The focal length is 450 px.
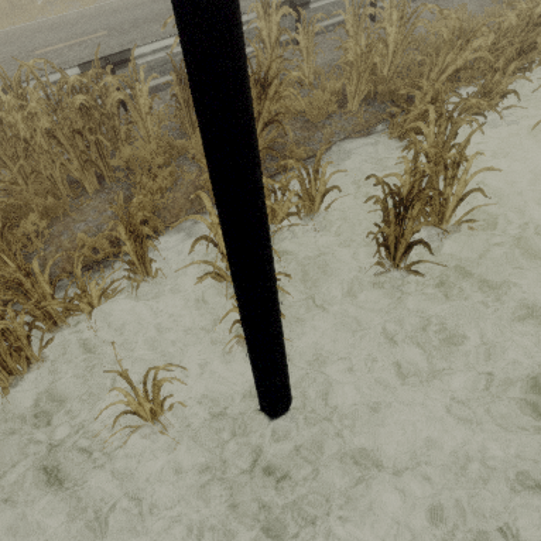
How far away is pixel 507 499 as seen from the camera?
154 inches

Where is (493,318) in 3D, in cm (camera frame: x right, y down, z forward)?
(237, 46, 503)

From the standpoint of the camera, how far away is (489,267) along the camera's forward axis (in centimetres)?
551

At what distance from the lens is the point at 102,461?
430 centimetres

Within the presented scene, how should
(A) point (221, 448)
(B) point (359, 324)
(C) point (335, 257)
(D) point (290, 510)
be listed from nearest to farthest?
(D) point (290, 510)
(A) point (221, 448)
(B) point (359, 324)
(C) point (335, 257)

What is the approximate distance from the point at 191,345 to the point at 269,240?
9.10ft

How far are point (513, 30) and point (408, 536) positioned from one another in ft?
23.1

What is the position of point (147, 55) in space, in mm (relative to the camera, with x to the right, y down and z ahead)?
(-2245, -3929, 7674)

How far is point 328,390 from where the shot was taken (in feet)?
15.1

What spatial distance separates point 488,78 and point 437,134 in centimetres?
166

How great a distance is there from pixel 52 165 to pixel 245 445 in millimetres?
4072

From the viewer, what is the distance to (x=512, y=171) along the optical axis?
6.78 meters

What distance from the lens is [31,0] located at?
14.3m

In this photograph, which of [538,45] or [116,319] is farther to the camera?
[538,45]

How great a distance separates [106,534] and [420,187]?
444 centimetres

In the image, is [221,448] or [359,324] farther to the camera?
[359,324]

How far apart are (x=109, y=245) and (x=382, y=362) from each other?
10.7ft

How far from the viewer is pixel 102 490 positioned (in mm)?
4144

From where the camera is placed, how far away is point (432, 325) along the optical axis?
5016 millimetres

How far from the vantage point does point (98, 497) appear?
4110mm

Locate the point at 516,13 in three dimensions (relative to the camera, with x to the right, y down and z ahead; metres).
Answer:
(3.96, -4.15, 6.86)

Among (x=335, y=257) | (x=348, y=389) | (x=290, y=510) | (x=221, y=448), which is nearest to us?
(x=290, y=510)
